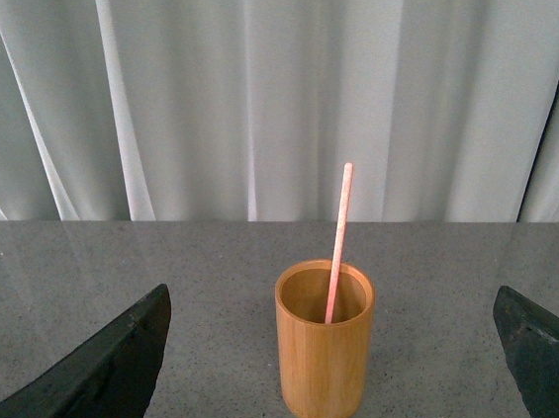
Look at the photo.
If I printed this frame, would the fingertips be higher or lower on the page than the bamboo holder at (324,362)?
The fingertips are higher in the frame.
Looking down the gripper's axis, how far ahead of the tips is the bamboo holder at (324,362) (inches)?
Along the gripper's pointing direction, the bamboo holder at (324,362) lies ahead of the fingertips by 5.3 in.
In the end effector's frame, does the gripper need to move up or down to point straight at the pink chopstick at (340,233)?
In the tool frame, the vertical direction toward the pink chopstick at (340,233) is down.
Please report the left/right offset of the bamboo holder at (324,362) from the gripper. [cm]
I need to move sideways to line up with the bamboo holder at (324,362), and the move is 1.7 cm to the right.
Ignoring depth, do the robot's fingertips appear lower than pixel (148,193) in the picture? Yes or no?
Yes.
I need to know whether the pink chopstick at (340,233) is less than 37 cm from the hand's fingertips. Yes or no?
Yes
